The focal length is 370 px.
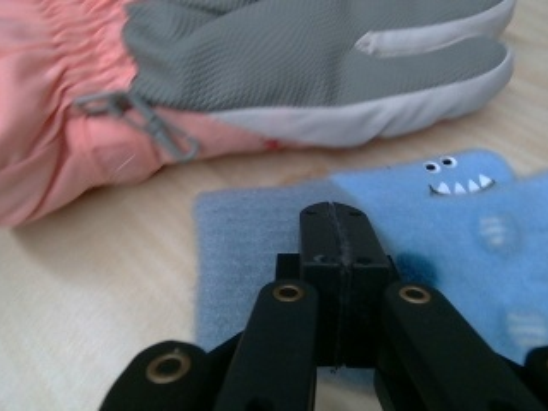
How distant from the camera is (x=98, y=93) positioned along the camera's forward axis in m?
0.11

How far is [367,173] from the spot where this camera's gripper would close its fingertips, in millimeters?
22

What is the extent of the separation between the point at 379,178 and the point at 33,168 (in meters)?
0.10

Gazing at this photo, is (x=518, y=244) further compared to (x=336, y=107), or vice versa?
(x=336, y=107)

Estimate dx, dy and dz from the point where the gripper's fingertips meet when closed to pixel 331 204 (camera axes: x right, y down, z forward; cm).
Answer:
(0.1, -0.7, -1.1)

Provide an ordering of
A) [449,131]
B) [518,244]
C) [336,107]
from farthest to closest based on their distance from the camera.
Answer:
[449,131], [336,107], [518,244]

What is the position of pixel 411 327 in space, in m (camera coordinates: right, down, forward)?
(0.023, 0.020, 0.059)

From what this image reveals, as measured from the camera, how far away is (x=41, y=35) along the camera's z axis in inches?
4.33

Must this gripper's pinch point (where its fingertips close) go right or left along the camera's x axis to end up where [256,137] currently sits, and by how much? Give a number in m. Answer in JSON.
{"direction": "left", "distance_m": 0.020}

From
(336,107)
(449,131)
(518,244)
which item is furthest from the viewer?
(449,131)

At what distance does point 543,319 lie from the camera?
0.09 m

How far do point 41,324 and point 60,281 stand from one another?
0.01 metres

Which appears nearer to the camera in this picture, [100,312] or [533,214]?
[533,214]

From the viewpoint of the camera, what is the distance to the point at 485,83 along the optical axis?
0.12m

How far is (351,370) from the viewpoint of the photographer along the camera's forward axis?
0.08 meters

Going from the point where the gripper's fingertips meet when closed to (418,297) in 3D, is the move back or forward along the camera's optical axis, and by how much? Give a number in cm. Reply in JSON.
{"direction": "back", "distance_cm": 4.3}

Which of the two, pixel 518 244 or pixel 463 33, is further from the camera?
pixel 463 33

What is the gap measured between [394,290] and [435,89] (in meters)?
0.08

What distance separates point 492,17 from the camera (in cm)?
13.1

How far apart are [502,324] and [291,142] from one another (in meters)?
0.08

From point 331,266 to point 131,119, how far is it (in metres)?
0.07

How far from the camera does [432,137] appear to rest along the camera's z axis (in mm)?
137

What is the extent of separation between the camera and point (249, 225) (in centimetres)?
10.4

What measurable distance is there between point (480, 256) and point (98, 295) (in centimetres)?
11.4

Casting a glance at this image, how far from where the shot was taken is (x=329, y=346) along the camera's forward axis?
7.5 centimetres

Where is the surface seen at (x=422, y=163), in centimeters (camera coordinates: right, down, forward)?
(4.6, -1.3, 11.2)

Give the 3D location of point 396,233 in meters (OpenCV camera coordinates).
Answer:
(0.033, 0.008, 0.099)
